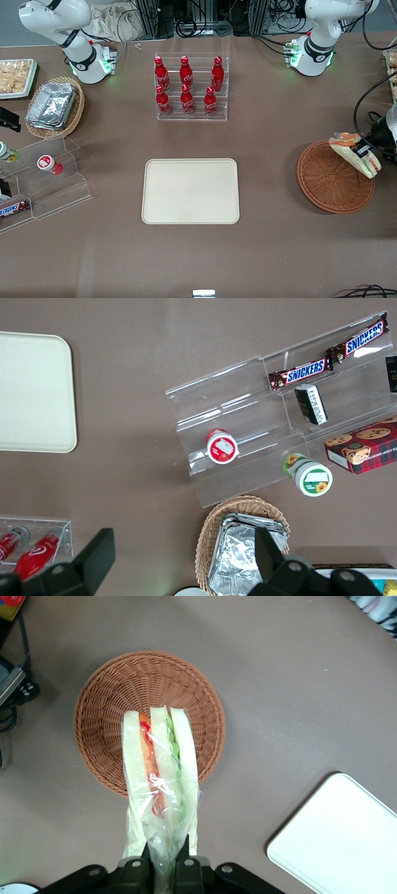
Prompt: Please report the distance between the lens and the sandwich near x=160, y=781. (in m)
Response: 0.150

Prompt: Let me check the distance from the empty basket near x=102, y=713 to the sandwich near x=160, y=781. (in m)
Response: 0.401

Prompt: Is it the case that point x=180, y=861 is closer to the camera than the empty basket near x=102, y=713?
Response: yes

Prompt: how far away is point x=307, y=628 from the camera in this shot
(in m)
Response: 0.481

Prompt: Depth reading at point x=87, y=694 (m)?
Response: 0.452

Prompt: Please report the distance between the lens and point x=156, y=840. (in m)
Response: 0.132

